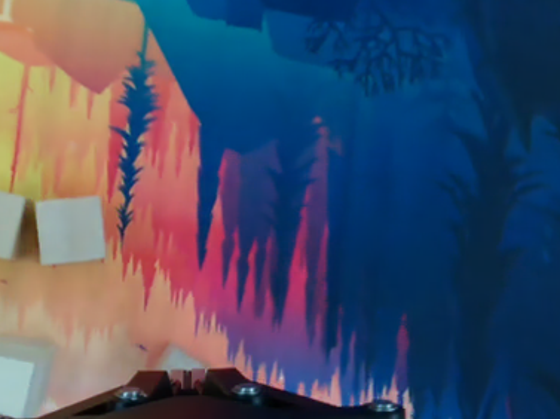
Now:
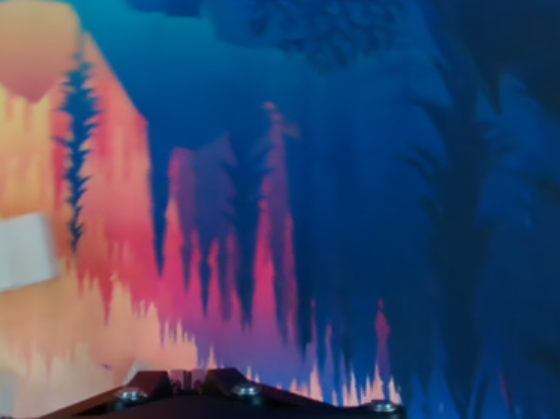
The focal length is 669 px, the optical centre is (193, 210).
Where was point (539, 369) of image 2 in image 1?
[544, 392]
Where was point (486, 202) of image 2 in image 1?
[509, 232]
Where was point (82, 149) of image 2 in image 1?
[139, 141]
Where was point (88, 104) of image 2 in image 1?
[148, 100]
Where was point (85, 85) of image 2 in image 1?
[147, 81]
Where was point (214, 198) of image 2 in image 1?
[257, 200]
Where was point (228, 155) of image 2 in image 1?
[274, 161]
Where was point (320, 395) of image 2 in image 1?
[336, 398]
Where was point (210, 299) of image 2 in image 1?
[245, 295]
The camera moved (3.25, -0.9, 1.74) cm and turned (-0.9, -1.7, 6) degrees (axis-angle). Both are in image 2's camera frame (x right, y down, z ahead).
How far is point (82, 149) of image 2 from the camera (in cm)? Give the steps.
Match in image 1: (139, 141)
Lens distortion: small
With the camera's turn undone = (139, 141) rotated by (0.9, 1.7, -6) degrees = (151, 136)
Disparity in x = 151 - 82 = 69 px
Pixels from centre = 151 - 193 = -42 px
Depth = (focal length * move right - pixels from centre * move ahead) / disparity = (669 * 3.25 - (-42) * 1.74) / 69 = (2174.25 - (-73.08)) / 69 = 2247.33 / 69 = 32.6 cm
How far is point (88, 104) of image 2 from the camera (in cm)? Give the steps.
Match in image 1: (148, 100)
Lens distortion: small
With the camera's turn undone = (148, 100) rotated by (0.9, 1.7, -6) degrees = (156, 94)
Disparity in x = 156 - 88 = 68 px
Pixels from centre = 156 - 193 = -37 px
Depth = (focal length * move right - pixels from centre * move ahead) / disparity = (669 * 3.25 - (-37) * 1.74) / 68 = (2174.25 - (-64.38)) / 68 = 2238.63 / 68 = 32.9 cm
